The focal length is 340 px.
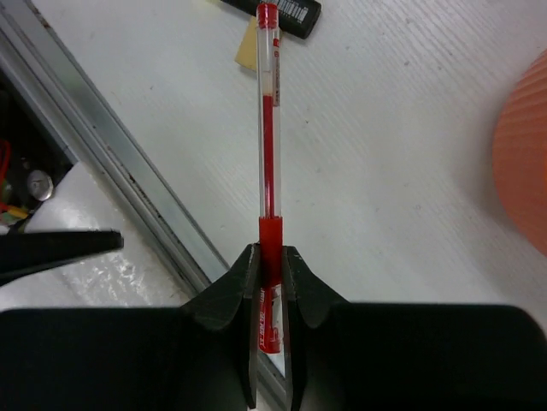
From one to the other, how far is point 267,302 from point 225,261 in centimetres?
14.1

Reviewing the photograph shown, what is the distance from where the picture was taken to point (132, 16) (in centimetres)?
26.3

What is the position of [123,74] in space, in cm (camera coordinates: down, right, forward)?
(-10.6, -12.1, 27.4)

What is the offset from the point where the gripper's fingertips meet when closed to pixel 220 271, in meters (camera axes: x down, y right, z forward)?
(0.035, -0.041, 0.131)

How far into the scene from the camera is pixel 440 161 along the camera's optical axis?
0.21 metres

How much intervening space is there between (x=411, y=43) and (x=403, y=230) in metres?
0.12

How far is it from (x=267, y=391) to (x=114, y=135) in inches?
10.09

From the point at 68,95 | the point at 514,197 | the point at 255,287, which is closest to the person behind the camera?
the point at 255,287

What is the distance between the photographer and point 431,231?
224 mm

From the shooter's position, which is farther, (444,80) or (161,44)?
(161,44)

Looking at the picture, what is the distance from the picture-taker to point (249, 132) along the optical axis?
250 millimetres

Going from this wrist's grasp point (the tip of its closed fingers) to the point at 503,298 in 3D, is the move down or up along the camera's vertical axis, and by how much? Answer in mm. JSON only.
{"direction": "down", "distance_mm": 41}

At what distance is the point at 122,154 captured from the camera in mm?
291

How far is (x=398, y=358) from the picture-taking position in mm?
30

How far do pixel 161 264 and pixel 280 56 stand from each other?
0.644ft

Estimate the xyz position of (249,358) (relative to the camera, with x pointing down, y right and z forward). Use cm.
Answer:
(4.2, -0.6, 9.1)

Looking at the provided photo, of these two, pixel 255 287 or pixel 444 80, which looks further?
pixel 444 80

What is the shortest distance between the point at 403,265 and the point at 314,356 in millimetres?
202

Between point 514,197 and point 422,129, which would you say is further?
point 422,129

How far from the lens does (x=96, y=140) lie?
0.983 feet

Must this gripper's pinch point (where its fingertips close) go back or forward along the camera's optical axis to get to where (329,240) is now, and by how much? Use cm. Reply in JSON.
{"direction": "forward", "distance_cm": 9.6}

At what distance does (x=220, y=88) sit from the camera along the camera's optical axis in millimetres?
251

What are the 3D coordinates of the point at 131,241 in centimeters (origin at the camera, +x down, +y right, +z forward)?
(3.3, -12.4, 29.8)

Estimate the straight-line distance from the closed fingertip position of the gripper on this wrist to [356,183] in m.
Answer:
0.11

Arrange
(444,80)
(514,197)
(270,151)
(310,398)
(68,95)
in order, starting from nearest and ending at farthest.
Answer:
(310,398)
(270,151)
(514,197)
(444,80)
(68,95)

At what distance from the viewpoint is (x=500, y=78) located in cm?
19.8

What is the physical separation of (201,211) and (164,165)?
4.9cm
